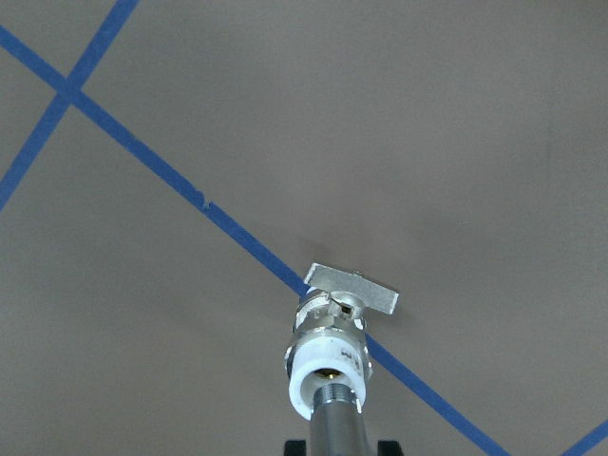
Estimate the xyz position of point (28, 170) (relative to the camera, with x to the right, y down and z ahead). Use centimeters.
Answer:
(-17.2, -3.5, 27.4)

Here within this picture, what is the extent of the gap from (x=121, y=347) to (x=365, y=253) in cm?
17.9

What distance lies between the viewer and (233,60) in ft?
0.819

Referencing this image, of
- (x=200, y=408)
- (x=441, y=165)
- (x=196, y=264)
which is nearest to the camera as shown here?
(x=441, y=165)

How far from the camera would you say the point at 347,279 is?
230 mm

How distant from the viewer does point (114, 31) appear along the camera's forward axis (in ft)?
0.821

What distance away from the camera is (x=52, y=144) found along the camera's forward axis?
269mm

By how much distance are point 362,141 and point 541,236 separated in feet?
0.399

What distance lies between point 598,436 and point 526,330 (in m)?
0.093

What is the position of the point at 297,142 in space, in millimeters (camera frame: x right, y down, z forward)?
(-4, -49, 258)

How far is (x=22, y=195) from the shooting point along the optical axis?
0.278 meters

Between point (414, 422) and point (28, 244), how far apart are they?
283mm

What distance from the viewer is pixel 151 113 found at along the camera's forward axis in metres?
0.260

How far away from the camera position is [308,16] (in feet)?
0.792

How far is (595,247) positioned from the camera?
0.854ft

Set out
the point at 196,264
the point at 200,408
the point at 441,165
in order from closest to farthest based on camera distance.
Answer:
the point at 441,165
the point at 196,264
the point at 200,408

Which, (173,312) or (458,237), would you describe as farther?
(173,312)

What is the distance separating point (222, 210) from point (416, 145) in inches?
4.83

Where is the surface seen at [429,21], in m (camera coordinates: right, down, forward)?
(0.068, -0.111, 0.238)

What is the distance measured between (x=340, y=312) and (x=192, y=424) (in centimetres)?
15.8

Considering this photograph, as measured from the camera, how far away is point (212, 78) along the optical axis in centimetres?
25.3

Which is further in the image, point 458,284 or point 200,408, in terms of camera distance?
point 200,408

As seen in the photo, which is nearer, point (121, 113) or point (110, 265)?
point (121, 113)
